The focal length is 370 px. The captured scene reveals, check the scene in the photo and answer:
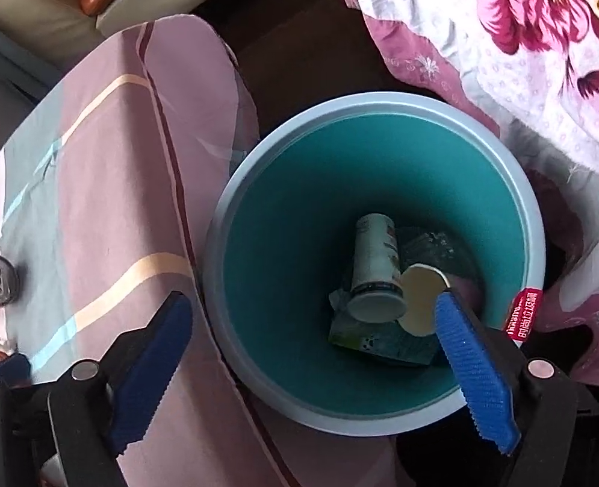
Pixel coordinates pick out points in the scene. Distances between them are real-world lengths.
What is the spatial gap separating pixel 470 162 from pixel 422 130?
0.044 m

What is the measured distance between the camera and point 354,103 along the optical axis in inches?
10.16

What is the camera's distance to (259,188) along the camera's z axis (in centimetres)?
29.4

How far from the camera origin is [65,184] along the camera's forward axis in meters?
0.299

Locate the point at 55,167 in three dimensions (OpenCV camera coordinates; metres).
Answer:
(-0.255, -0.070, 0.319)

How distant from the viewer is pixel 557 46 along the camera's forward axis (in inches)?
6.82

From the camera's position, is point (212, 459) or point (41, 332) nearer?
point (212, 459)

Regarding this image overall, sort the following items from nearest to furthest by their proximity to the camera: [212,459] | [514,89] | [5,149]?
1. [212,459]
2. [514,89]
3. [5,149]

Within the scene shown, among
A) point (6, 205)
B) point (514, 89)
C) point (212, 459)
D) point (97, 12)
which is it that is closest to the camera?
point (212, 459)

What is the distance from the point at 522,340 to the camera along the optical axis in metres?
0.173

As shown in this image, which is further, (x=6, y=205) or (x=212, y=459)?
(x=6, y=205)

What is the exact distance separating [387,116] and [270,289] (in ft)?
0.586

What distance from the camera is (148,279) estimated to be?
225 millimetres

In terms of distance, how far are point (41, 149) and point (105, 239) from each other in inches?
8.55

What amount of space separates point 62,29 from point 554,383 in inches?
48.44

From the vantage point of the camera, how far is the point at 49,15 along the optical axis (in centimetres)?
72.9

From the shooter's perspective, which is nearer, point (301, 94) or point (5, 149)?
point (5, 149)

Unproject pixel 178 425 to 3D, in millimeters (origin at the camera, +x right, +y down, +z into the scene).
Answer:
(-70, 107, 190)

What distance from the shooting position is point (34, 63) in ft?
2.613

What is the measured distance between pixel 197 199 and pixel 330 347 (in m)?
0.207

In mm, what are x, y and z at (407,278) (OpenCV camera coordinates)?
(108, 36, 361)

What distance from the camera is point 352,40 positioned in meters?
0.838

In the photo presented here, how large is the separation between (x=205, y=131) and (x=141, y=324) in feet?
0.939
